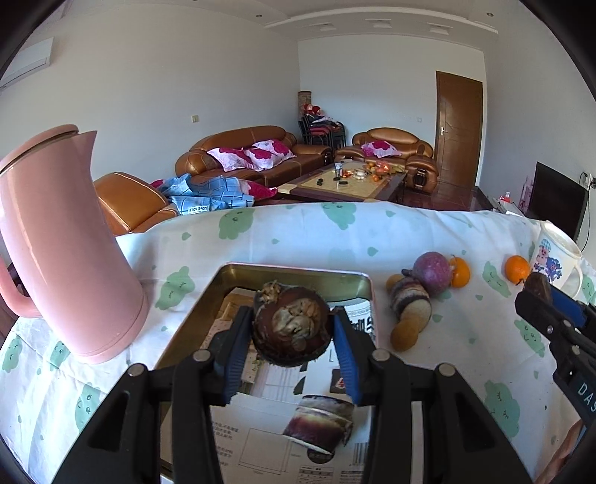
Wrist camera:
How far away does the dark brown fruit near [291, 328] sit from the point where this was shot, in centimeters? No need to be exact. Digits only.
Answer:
10
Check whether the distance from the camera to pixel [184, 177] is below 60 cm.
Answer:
No
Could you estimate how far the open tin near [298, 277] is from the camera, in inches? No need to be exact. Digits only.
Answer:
9
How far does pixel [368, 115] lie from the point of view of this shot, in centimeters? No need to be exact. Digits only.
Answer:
340
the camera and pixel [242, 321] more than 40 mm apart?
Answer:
Yes
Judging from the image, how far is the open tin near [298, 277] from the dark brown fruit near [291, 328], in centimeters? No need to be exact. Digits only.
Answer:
13
